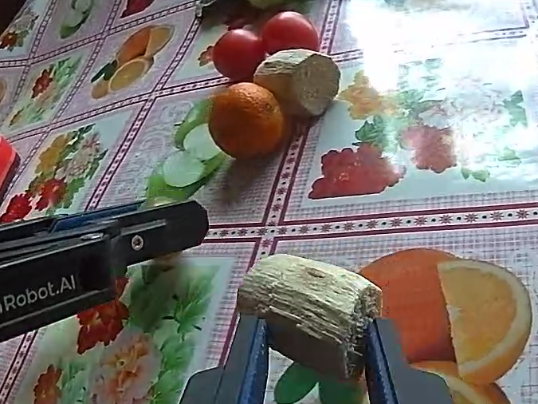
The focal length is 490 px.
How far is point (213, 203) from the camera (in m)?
0.229
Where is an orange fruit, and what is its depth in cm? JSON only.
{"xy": [249, 124], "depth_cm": 22.0}
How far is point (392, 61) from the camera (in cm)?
25.4
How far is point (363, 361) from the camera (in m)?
0.111
